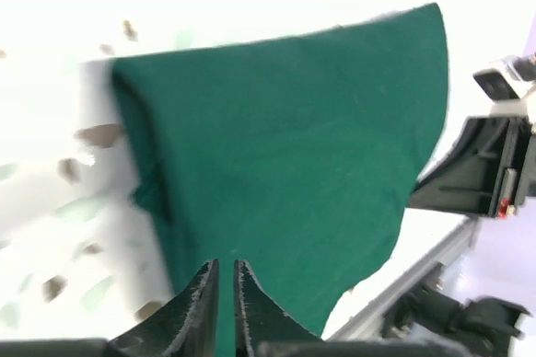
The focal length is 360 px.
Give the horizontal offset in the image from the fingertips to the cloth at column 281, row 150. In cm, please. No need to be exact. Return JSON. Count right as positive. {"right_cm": 3}
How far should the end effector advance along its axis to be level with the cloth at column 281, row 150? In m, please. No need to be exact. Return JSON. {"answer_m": 0.09}
